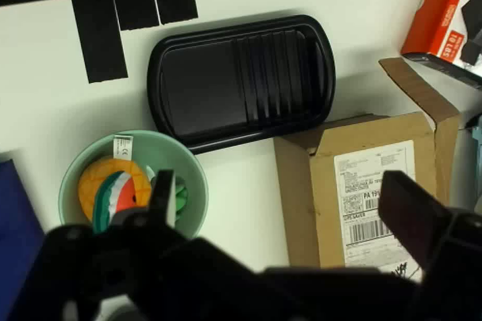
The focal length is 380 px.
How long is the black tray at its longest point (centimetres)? The actual length of the black tray is close to 25.6 cm.
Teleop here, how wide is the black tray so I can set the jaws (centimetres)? Edge to edge, the black tray spans 15.4 cm.
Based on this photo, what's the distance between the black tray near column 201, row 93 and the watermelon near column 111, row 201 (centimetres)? Straight-line distance, the black tray to the watermelon: 19.5 cm.
